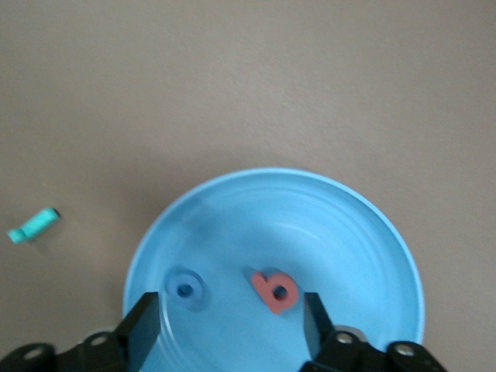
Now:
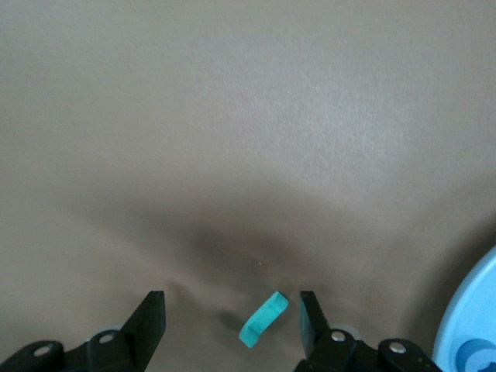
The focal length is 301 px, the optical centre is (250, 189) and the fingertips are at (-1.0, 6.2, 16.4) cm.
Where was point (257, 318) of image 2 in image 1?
[28, 224]
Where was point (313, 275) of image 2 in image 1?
[86, 200]
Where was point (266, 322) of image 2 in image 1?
[35, 228]
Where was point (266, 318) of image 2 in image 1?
[35, 224]
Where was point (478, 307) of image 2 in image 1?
[180, 240]
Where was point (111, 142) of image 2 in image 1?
out of view
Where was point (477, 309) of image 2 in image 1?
[179, 241]
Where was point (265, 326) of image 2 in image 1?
[33, 231]
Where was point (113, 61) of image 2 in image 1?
out of view
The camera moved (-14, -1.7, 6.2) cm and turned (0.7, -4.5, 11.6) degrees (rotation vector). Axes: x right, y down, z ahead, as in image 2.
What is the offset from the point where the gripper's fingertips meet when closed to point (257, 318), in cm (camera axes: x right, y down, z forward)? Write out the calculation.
Same point in image 1: (28, 224)
Lens distortion: small
Without the rotation = (28, 224) rotated by (-0.7, 4.5, -11.6) degrees = (73, 265)
Parallax in x = 73 − 257 = -184 px
Pixels from centre = 73 − 250 = -177 px
Depth = (focal length × move right − pixels from centre × move ahead) ÷ parallax = (301 × (-14) − (-177) × 6.2) ÷ (-184) = (-4214 − (-1097.4)) ÷ (-184) = -3116.6 ÷ (-184) = 16.9 cm
Right of the camera = (x − centre x) × depth ÷ focal length = (257 − 250) × 16.9 ÷ 301 = 0.4 cm
Down from the camera = (y − centre y) × depth ÷ focal length = (318 − 189) × 16.9 ÷ 301 = 7.2 cm
From the fingertips = (right, down, depth) − fingertips = (0.4, 7.2, 16.9) − (-1.0, 6.2, 16.4) = (1.4, 1.0, 0.5) cm
Would closing now pinch that exact spot? maybe
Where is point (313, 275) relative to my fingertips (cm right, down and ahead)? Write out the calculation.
Same point in image 1: (86, 200)
Lens distortion: small
Without the rotation = (86, 200) rotated by (-0.7, 4.5, -11.6) degrees = (121, 232)
Parallax in x = 121 − 313 = -192 px
Pixels from centre = 121 − 250 = -129 px
Depth = (focal length × move right − pixels from centre × move ahead) ÷ parallax = (301 × (-14) − (-129) × 6.2) ÷ (-192) = (-4214 − (-799.8)) ÷ (-192) = -3414.2 ÷ (-192) = 17.8 cm
Right of the camera = (x − centre x) × depth ÷ focal length = (313 − 250) × 17.8 ÷ 301 = 3.7 cm
Down from the camera = (y − centre y) × depth ÷ focal length = (275 − 189) × 17.8 ÷ 301 = 5.1 cm
From the fingertips = (right, down, depth) − fingertips = (3.7, 5.1, 17.8) − (-1.0, 6.2, 16.4) = (4.7, -1.1, 1.4) cm
Would closing now pinch that exact spot? maybe
